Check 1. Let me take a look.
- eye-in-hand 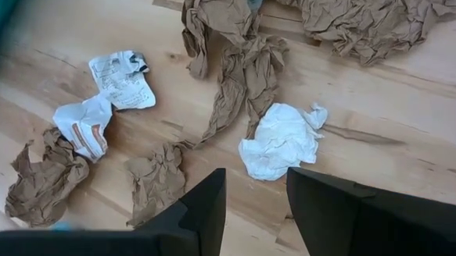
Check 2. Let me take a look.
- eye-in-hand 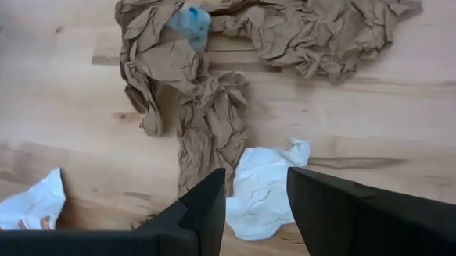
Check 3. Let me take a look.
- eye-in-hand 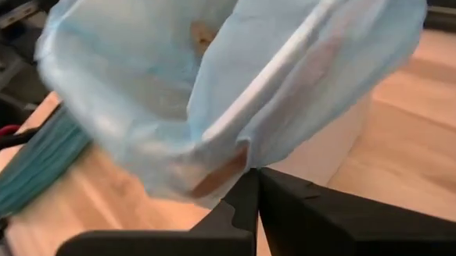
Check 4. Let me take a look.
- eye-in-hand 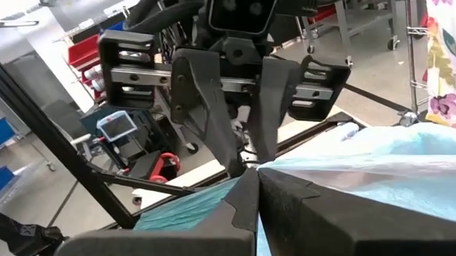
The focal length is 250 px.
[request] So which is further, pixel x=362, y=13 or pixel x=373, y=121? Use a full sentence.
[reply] From the camera's viewpoint, the farther of pixel x=362, y=13 and pixel x=373, y=121 is pixel x=362, y=13.
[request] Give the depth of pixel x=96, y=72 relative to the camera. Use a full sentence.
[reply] The camera's distance to pixel x=96, y=72 comes out to 2.40 m.
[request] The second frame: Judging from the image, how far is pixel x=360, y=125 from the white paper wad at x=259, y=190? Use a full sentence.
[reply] Pixel x=360, y=125 and the white paper wad at x=259, y=190 are 0.09 m apart.
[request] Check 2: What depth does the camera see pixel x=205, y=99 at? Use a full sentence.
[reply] Measured from the camera, pixel x=205, y=99 is 0.18 m away.
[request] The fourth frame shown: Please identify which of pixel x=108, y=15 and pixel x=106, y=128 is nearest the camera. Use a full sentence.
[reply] Of pixel x=108, y=15 and pixel x=106, y=128, the one in front from the camera's view is pixel x=106, y=128.
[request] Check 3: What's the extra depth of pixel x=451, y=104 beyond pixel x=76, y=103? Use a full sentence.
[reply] Seen from the camera, pixel x=451, y=104 lies further off than pixel x=76, y=103 by about 0.17 m.
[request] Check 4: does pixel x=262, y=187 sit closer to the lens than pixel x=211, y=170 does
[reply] Yes.
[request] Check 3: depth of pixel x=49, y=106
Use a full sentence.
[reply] Relative to the camera, pixel x=49, y=106 sits at a depth of 0.70 m.
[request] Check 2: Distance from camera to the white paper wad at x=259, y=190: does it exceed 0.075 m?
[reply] Yes.
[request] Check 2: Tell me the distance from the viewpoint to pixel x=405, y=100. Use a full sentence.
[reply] As far as I can tell, pixel x=405, y=100 is 0.17 m from the camera.
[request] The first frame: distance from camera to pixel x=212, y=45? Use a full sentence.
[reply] Pixel x=212, y=45 appears at a camera distance of 0.27 m.
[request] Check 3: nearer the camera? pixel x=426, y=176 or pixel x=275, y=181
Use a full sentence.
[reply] Comparing pixel x=426, y=176 and pixel x=275, y=181, the smaller distance from the camera belongs to pixel x=275, y=181.
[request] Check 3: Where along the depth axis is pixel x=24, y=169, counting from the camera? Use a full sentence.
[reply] The estimated depth of pixel x=24, y=169 from the camera is 0.52 m.
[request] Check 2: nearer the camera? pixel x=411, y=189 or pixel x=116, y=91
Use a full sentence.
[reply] Between pixel x=116, y=91 and pixel x=411, y=189, the nearer to the camera turns out to be pixel x=411, y=189.
